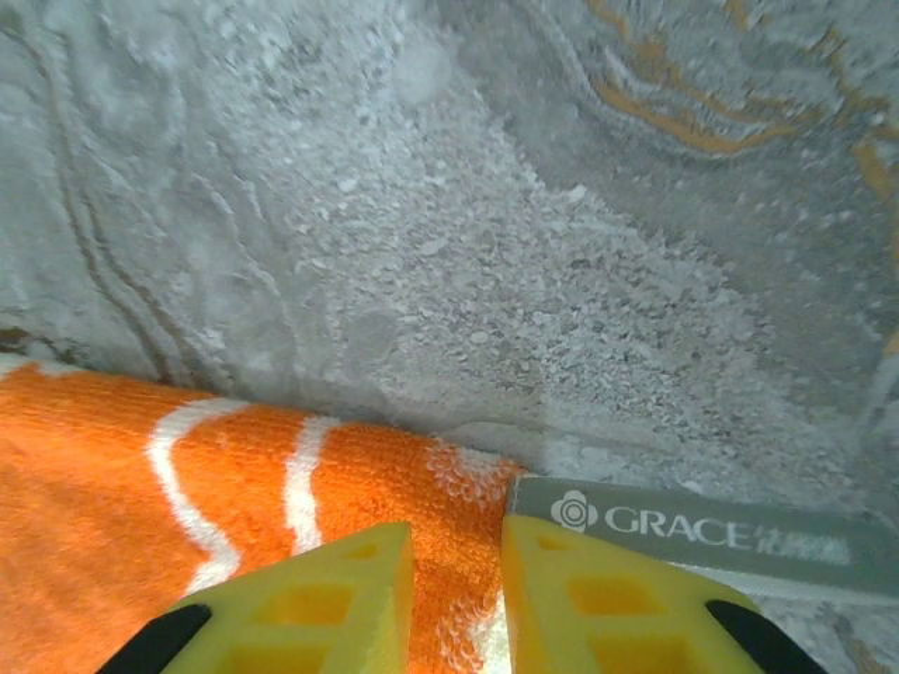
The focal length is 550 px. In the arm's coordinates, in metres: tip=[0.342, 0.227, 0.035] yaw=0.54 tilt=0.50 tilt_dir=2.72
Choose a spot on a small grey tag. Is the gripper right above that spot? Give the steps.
Small grey tag: pixel (776, 551)
Where the gripper would land: (471, 526)
Error right in the picture ≈ 0.052 m
Error up in the picture ≈ -0.004 m
Picture right, in the arm's axes = (cos(yaw), sin(yaw)) = (cos(0.54), sin(0.54)) = (0.858, 0.514)
Picture up, in the arm's axes = (-sin(yaw), cos(yaw)) = (-0.514, 0.858)
Move = error right × picture right + error up × picture up = 0.052 × (0.858, 0.514) + (-0.004) × (-0.514, 0.858) = (0.047, 0.023) m
Target = tip + move = (0.342, 0.227) + (0.047, 0.023) = (0.389, 0.250) m
Distance to move = √(0.047² + 0.023²) = 0.052 m
Lined up (within 0.02 m)? 0.052 ≥ 0.02, so no
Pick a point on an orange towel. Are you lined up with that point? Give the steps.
Orange towel: pixel (148, 492)
Where the gripper would land: (471, 526)
Error right in the picture ≈ -0.076 m
Error up in the picture ≈ 0.001 m
Picture right, in the arm's axes = (cos(yaw), sin(yaw)) = (cos(0.54), sin(0.54)) = (0.858, 0.514)
Picture up, in the arm's axes = (-sin(yaw), cos(yaw)) = (-0.514, 0.858)
Move = error right × picture right + error up × picture up = -0.076 × (0.858, 0.514) + 0.001 × (-0.514, 0.858) = (-0.066, -0.038) m
Target = tip + move = (0.342, 0.227) + (-0.066, -0.038) = (0.276, 0.189) m
Distance to move = √((-0.066)² + (-0.038)²) = 0.076 m
Lined up (within 0.02 m)? 0.076 ≥ 0.02, so no
